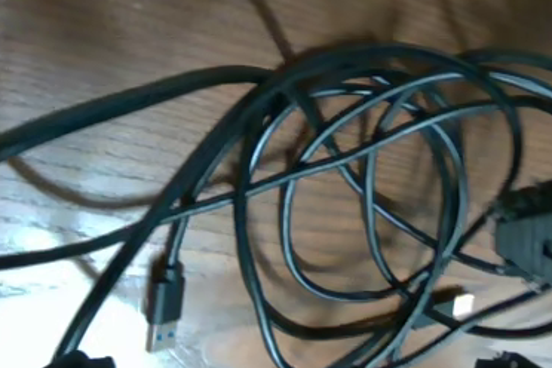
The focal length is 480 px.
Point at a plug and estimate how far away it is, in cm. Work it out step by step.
Position in the image: (165, 293)
Opposite edges: (145, 302), (182, 309)
Size in the image = sqrt((182 - 145)**2 + (309 - 302)**2) = 38 px
Physical size ~ 1.5 cm
Depth = focal length * physical size / size in the image = 480 * 1.5 / 38 = 18.9 cm
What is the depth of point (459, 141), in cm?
23.0
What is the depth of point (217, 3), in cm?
16.6
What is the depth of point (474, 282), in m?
0.278
